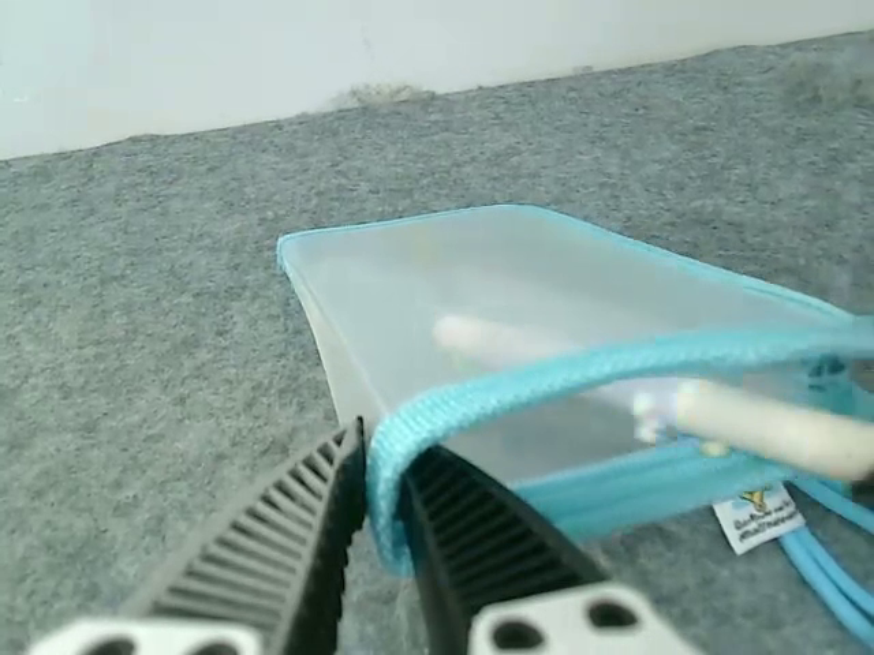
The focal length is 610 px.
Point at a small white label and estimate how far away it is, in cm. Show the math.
Location: (757, 515)
Endpoints: (724, 531), (792, 500)
Size in the image = sqrt((792 - 724)^2 + (531 - 500)^2) = 75 px
Actual size ≈ 2.6 cm
Depth = focal length * actual size / size in the image = 610 * 2.6 / 75 = 21.1 cm
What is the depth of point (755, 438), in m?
0.147
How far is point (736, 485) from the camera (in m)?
0.154
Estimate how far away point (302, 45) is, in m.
0.386
